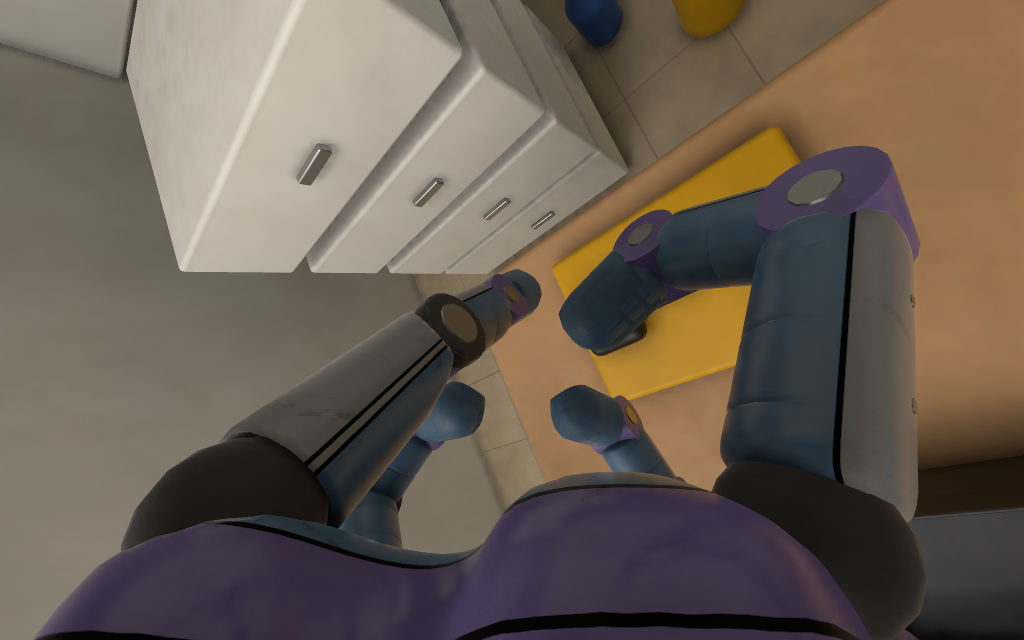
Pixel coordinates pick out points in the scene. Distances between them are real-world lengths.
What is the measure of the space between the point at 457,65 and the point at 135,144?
49.55 inches

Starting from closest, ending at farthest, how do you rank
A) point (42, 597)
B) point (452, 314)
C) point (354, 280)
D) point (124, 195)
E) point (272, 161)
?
point (452, 314) < point (272, 161) < point (42, 597) < point (124, 195) < point (354, 280)

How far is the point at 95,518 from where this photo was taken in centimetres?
81.1

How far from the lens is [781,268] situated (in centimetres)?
6.6

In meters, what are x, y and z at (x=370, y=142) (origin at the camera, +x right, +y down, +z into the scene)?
(-0.241, -0.302, 0.628)

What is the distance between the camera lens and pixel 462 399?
14.1cm

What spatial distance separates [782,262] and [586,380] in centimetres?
35.3

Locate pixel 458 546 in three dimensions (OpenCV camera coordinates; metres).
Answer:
(-0.204, 0.862, 1.404)

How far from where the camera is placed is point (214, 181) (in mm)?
588

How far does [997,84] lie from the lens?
22.8cm

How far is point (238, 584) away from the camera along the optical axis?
37 mm

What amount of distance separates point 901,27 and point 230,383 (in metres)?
1.44

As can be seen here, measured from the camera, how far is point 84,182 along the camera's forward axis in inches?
41.11

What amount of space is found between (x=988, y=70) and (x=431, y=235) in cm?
95.9

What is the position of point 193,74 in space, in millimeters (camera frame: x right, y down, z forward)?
(-514, -396, 595)

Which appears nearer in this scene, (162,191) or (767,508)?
(767,508)

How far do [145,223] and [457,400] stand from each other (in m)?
1.49

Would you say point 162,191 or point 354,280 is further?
point 354,280

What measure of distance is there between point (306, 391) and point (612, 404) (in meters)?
0.12

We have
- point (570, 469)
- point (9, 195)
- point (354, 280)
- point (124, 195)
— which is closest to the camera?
point (570, 469)

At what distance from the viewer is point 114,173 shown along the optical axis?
3.627 feet

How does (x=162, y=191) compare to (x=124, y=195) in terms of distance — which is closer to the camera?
(x=162, y=191)

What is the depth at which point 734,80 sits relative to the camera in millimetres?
1001
